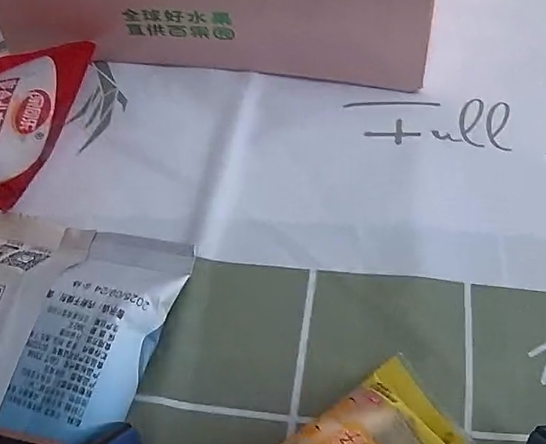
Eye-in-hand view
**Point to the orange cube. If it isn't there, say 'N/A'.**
N/A

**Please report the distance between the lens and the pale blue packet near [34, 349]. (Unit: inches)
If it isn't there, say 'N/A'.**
6.0

